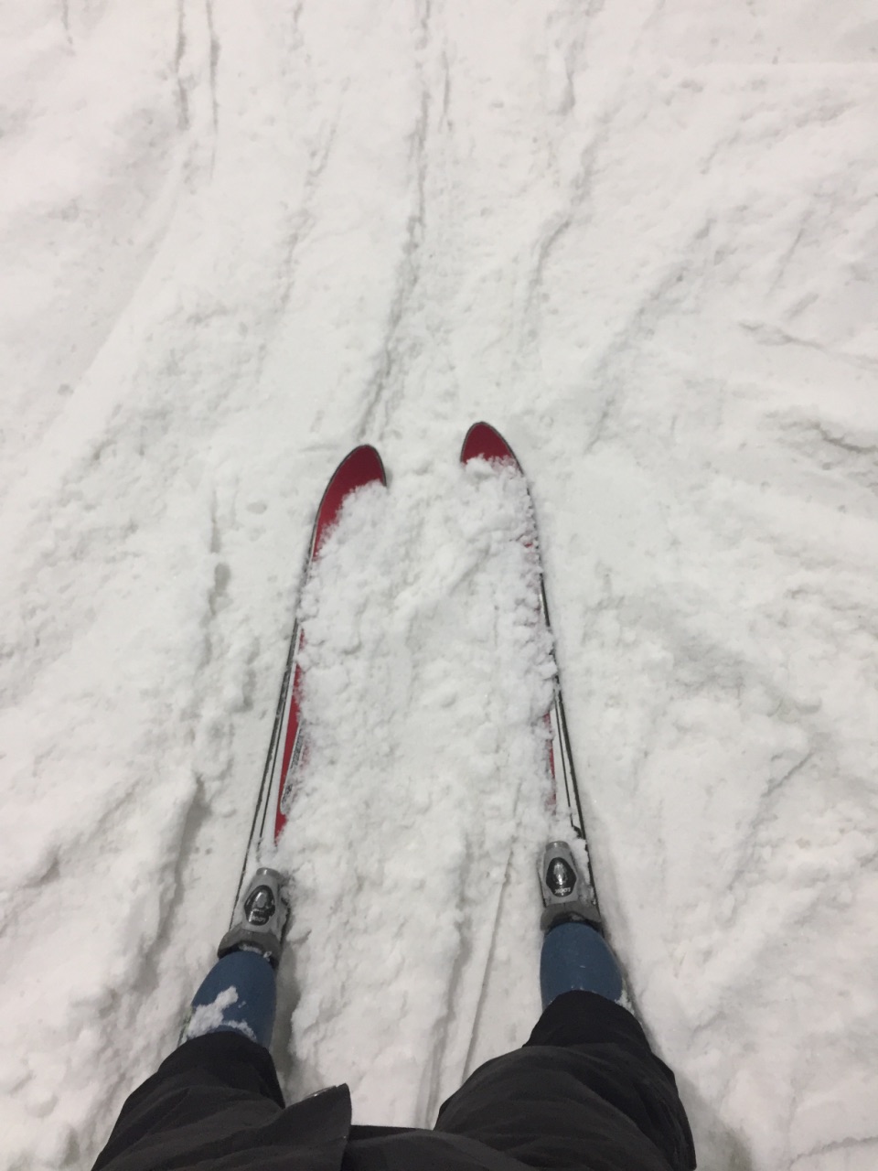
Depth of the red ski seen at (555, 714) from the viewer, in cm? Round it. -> approx. 108 cm
